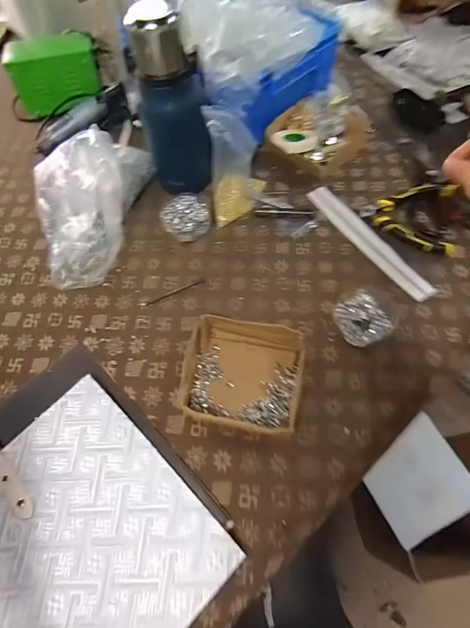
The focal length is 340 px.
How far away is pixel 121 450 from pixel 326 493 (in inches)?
9.30

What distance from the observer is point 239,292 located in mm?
495

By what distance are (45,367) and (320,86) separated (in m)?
0.678

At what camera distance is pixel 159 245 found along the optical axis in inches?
21.45

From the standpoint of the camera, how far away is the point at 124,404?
424 mm

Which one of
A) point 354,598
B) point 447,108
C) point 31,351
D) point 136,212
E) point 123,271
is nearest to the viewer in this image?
point 31,351

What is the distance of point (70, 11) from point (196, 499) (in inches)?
39.87

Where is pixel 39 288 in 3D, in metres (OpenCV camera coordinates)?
(-0.297, -0.038, 0.519)

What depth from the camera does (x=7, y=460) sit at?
39.1 cm

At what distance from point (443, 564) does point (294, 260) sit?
74.6 cm

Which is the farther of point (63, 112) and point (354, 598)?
point (354, 598)

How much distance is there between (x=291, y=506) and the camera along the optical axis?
367mm

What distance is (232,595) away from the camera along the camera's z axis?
339 millimetres

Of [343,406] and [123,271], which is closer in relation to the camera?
[343,406]

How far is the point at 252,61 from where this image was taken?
0.544m

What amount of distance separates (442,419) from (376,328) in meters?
0.902

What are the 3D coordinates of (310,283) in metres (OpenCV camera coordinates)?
(0.110, -0.044, 0.494)

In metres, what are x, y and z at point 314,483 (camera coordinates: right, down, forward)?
(0.087, 0.186, 0.376)

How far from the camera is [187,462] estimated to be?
15.46 inches

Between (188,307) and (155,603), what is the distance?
328 mm

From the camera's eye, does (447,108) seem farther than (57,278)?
Yes

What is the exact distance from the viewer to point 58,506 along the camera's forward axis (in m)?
0.370

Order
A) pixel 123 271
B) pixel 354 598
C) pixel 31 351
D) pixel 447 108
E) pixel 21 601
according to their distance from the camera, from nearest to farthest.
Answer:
pixel 21 601 → pixel 31 351 → pixel 123 271 → pixel 447 108 → pixel 354 598
